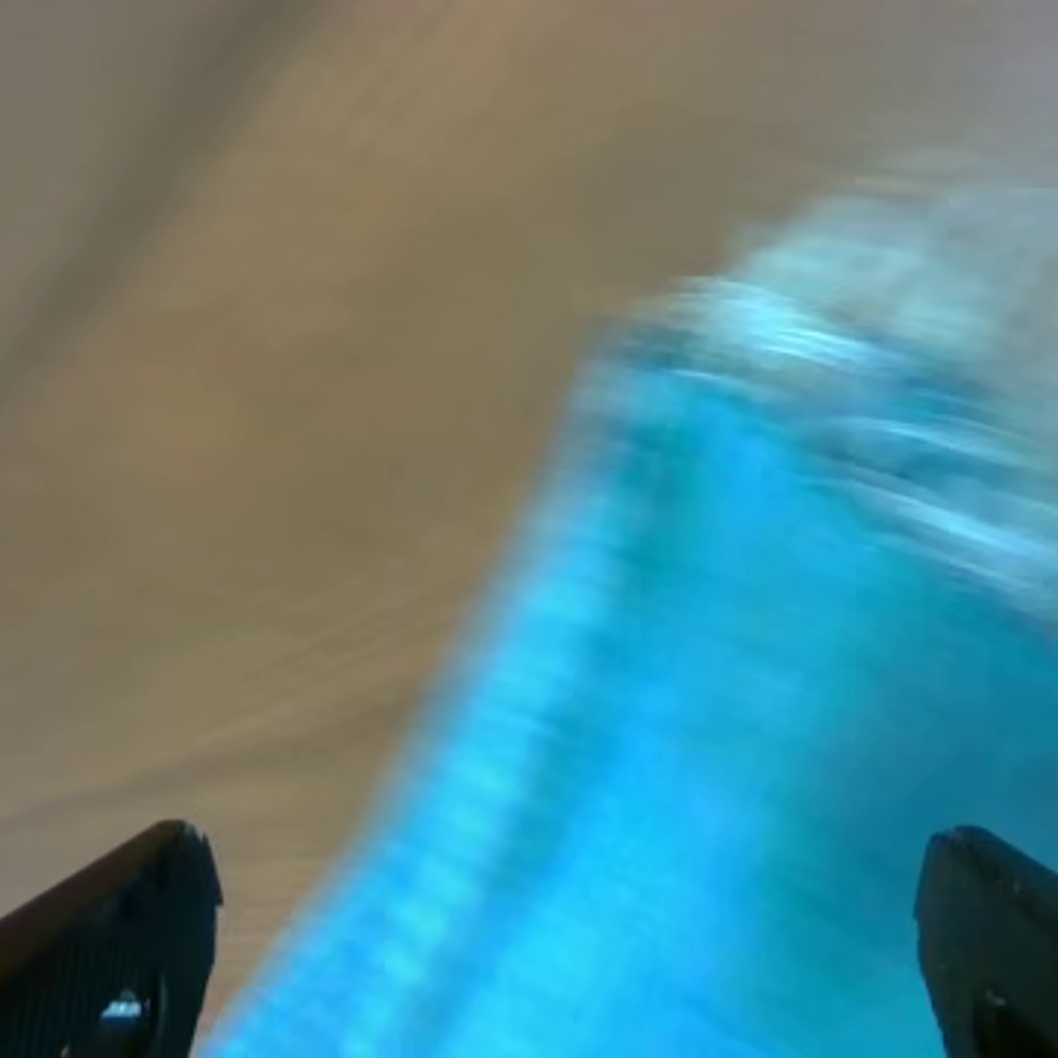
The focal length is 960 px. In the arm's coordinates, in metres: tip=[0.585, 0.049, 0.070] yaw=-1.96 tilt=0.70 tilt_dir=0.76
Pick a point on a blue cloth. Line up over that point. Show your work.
Blue cloth: at (745, 700)
Where the gripper would land: (843, 689)
Offset right in the image ≈ -0.017 m
Offset up in the image ≈ -0.006 m
Image right, in the arm's axes = (cos(yaw), sin(yaw)) = (cos(-1.96), sin(-1.96)) = (-0.379, -0.925)
Image up, in the arm's axes = (-sin(yaw), cos(yaw)) = (0.925, -0.379)
Move = offset right × image right + offset up × image up = -0.017 × (-0.379, -0.925) + (-0.006) × (0.925, -0.379) = (0.001, 0.018) m
New position = tip + move = (0.585, 0.049) + (0.001, 0.018) = (0.586, 0.067) m
Length of the move = √(0.001² + 0.018²) = 0.018 m
Lined up already (within 0.02 m)? 0.018 < 0.02, so yes
